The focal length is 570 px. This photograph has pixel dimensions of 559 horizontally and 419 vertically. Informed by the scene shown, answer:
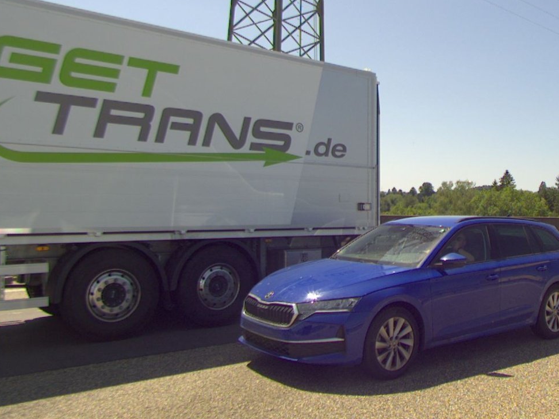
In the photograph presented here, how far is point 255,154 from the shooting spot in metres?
7.89

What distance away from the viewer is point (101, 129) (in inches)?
271

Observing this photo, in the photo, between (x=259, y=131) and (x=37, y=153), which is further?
(x=259, y=131)

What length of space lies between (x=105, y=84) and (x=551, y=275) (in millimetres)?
5587

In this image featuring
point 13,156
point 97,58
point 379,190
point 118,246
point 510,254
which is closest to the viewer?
point 510,254

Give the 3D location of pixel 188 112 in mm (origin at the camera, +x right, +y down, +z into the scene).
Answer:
(-1087, -1160, 7419)

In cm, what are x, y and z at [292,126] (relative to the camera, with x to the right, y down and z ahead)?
(21, -114, 824)

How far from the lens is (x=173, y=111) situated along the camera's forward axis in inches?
288

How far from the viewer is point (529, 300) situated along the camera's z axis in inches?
242

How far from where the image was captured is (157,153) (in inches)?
285

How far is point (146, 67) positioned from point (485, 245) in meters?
4.46

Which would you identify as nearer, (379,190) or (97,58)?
(97,58)

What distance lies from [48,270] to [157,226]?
1.31 m

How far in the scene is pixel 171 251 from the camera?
7845 mm

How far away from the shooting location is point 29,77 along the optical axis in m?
6.55

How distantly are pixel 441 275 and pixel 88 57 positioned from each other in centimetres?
455

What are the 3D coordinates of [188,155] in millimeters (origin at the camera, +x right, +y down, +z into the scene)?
(-1097, -643, 7422)

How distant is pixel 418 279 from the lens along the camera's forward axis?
526 centimetres

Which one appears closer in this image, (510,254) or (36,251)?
(510,254)

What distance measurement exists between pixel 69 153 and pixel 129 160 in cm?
63

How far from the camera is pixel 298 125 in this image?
831 centimetres

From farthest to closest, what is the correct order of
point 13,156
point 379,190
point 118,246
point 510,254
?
point 379,190, point 118,246, point 13,156, point 510,254

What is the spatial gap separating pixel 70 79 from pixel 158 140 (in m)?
1.10
